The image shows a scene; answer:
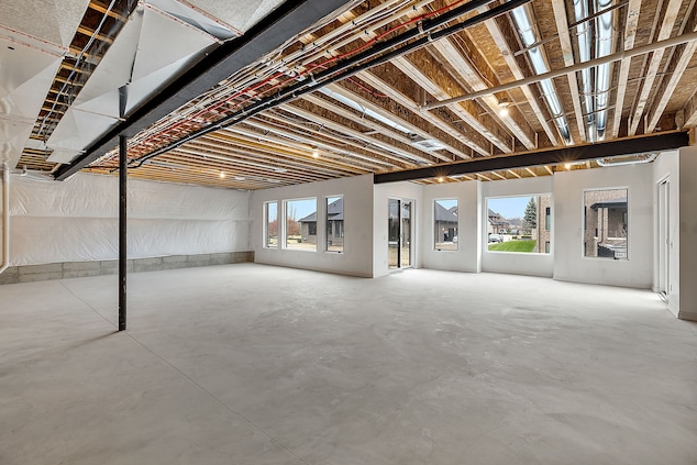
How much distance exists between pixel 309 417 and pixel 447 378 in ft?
3.72

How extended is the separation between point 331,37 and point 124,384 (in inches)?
114

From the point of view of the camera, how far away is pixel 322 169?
6887 millimetres

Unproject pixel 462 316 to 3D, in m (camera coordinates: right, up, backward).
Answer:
(1.51, -1.11, -4.13)

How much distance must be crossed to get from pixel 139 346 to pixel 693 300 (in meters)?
6.52

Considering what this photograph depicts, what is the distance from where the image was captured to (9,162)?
5.13m

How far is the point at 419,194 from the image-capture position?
881 centimetres

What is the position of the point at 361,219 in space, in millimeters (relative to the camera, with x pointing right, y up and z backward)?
(301, 315, -7461)

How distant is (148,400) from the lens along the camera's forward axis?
212 cm

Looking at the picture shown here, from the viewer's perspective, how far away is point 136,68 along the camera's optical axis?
2.05 meters

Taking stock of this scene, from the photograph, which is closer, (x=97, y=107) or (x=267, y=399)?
(x=267, y=399)

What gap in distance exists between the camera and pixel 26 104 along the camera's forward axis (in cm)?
262

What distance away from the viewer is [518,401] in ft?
6.97

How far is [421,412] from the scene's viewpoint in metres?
1.99

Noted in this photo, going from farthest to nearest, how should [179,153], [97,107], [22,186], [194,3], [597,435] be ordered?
[22,186], [179,153], [97,107], [597,435], [194,3]

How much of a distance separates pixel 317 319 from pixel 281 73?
2818 millimetres

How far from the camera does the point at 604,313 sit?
4.24m

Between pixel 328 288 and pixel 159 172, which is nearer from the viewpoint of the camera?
pixel 328 288

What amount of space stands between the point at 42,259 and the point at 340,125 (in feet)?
24.6

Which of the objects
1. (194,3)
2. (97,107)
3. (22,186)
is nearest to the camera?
(194,3)

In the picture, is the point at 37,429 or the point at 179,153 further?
the point at 179,153

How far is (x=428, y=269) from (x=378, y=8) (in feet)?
24.5

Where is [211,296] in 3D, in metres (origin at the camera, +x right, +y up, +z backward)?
(-2.33, -1.09, -5.32)
